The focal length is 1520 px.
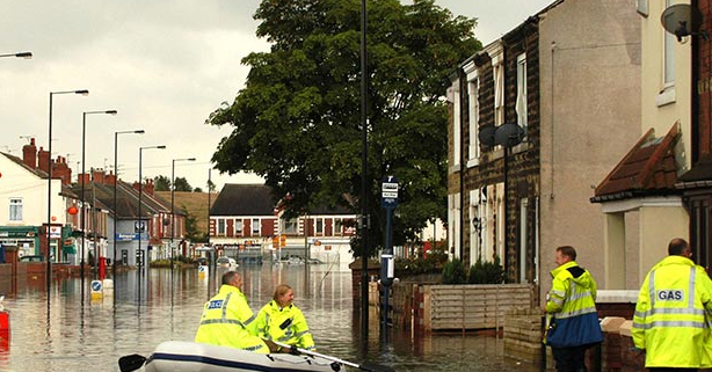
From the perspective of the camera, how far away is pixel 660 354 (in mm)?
14161

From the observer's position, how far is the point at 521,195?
112 ft

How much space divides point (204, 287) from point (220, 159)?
14805 mm

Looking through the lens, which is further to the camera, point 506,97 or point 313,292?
point 313,292

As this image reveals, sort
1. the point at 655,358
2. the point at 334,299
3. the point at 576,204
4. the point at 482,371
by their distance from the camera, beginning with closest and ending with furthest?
the point at 655,358 < the point at 482,371 < the point at 576,204 < the point at 334,299

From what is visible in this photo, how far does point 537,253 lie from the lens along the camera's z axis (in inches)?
1286

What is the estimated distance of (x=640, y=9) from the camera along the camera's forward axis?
24.2 m

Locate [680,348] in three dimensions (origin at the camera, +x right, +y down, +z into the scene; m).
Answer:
(2.97, 1.49, 14.00)

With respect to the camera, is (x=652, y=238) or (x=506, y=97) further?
(x=506, y=97)

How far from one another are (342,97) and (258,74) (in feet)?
10.7

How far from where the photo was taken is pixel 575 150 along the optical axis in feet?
105

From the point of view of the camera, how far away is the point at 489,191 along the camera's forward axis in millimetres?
37427

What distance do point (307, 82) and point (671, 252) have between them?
38.8 m

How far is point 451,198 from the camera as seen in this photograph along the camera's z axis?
42.9 meters

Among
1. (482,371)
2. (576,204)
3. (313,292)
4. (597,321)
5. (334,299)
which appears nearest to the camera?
(597,321)

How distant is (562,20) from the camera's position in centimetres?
3230

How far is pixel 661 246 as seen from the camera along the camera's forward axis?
73.6 feet

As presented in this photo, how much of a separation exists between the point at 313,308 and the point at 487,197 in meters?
8.90

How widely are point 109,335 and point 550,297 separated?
1418cm

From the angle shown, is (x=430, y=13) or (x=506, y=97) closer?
(x=506, y=97)

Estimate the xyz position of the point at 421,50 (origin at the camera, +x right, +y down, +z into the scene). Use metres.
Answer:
(2.37, -4.92, 55.10)

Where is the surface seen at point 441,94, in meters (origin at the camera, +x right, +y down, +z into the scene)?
(3.07, -3.30, 54.84)

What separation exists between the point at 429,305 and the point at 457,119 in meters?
11.7
